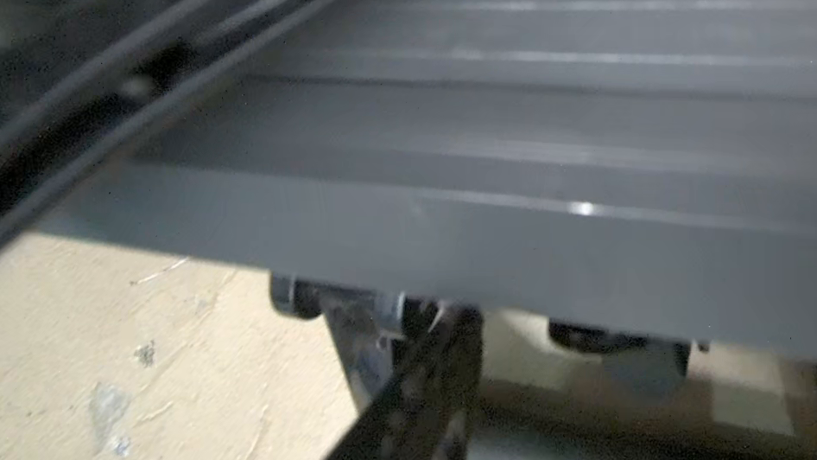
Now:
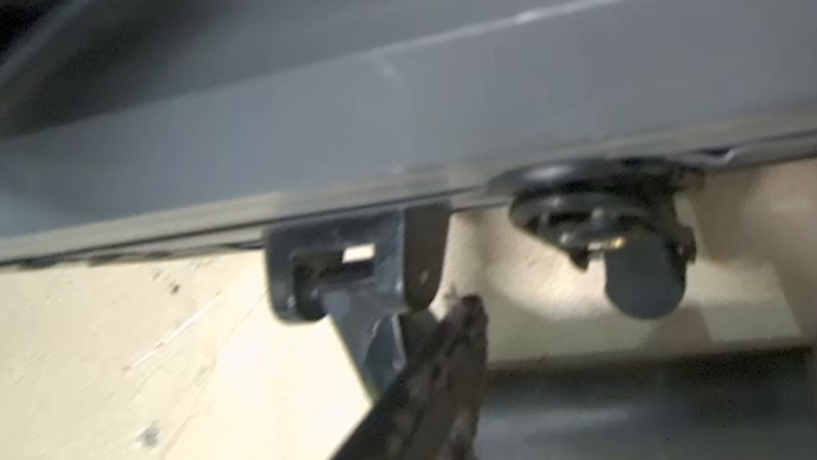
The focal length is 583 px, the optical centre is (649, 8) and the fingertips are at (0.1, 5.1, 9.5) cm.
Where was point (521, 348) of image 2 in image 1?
[511, 370]
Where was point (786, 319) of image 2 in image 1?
[785, 422]
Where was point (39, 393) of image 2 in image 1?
[52, 284]
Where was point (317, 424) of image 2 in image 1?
[301, 386]
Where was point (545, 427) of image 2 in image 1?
out of view
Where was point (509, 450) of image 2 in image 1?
out of view
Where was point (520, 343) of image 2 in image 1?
[510, 365]
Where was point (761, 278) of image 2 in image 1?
[765, 368]
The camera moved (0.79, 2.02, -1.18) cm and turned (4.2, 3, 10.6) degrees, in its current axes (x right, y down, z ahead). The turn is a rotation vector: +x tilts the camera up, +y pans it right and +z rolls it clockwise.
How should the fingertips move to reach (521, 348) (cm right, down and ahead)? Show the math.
Match in image 1: (511, 370)
Lens distortion: small
Corrected for the turn = (511, 370) rotated by (-4.2, -3, -10.6) degrees = (548, 460)
Disparity in y = 460 - 348 = 112 px
Pixels from centre = 460 - 8 = 452 px
Depth = (focal length × move down - pixels from centre × move ahead) / disparity = (583 × 2.02 - 452 × (-1.18)) / 112 = (1177.66 - (-533.36)) / 112 = 1711.02 / 112 = 15.3 cm
Right of the camera ≈ -3.4 cm
Down from the camera ≈ 8.3 cm
Offset = (right, down, depth) - fingertips = (-3.4, 8.3, 15.3) - (0.1, 5.1, 9.5) = (-3.5, 3.2, 5.8) cm
Would closing now pinch that exact spot? no
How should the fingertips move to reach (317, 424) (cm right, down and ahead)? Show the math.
Match in image 1: (301, 386)
Lens distortion: small
Corrected for the turn = (301, 386) rotated by (-4.2, -3, -10.6) degrees = (324, 531)
Disparity in y = 531 - 424 = 107 px
Pixels from centre = 531 - 8 = 523 px
Depth = (focal length × move down - pixels from centre × move ahead) / disparity = (583 × 2.02 - 523 × (-1.18)) / 107 = (1177.66 - (-617.14)) / 107 = 1794.8 / 107 = 16.8 cm
Right of the camera ≈ -9.6 cm
Down from the camera ≈ 11.2 cm
Offset = (right, down, depth) - fingertips = (-9.6, 11.2, 16.8) - (0.1, 5.1, 9.5) = (-9.7, 6.1, 7.3) cm
Would closing now pinch that exact spot? no
